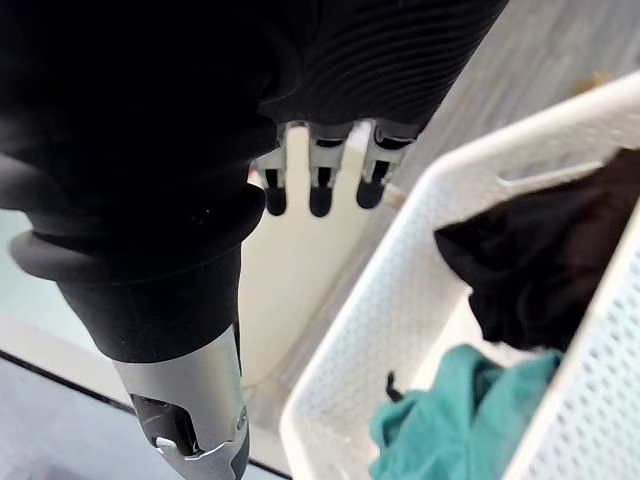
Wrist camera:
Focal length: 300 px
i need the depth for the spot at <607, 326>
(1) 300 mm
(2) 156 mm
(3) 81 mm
2
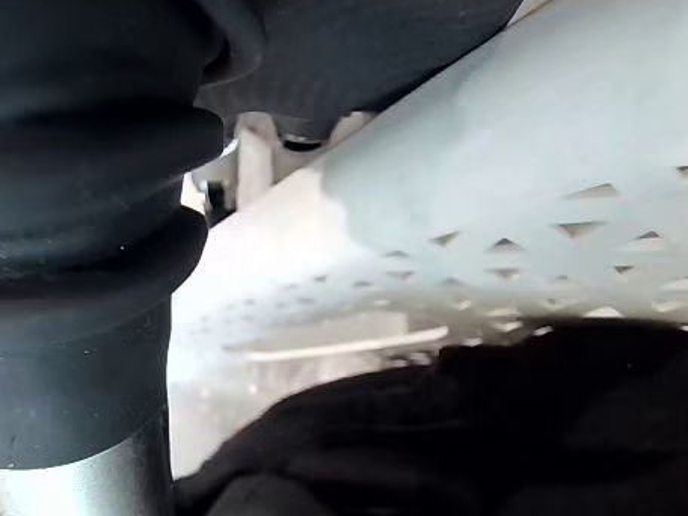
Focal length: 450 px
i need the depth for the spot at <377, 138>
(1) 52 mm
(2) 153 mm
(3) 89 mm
3
